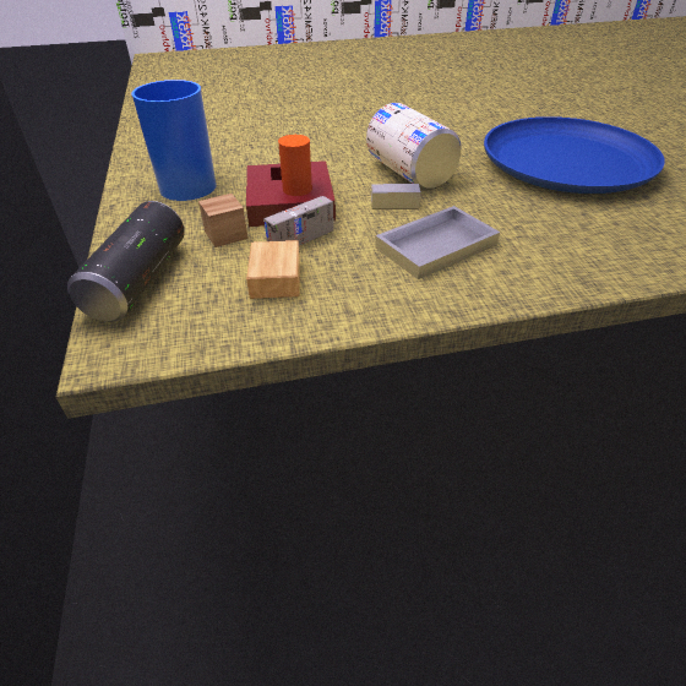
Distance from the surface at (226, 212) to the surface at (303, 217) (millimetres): 79
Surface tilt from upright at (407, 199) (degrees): 1
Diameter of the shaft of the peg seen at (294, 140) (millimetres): 34
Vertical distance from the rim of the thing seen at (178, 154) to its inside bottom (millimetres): 112
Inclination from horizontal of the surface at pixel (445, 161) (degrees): 90
